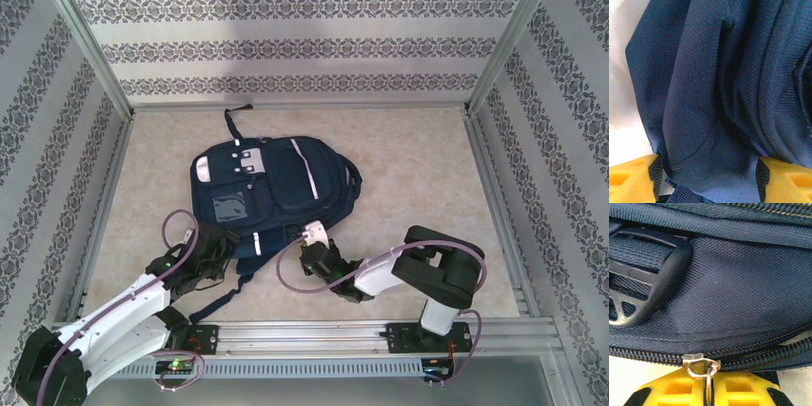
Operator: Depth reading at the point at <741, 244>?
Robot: 0.069 metres
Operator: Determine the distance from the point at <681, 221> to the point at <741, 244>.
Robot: 0.025 metres
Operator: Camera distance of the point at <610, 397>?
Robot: 0.093 metres
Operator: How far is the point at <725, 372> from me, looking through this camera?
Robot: 0.074 metres
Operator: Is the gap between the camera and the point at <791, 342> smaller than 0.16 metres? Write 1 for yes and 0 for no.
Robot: 1
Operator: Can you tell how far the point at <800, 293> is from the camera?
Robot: 0.072 metres
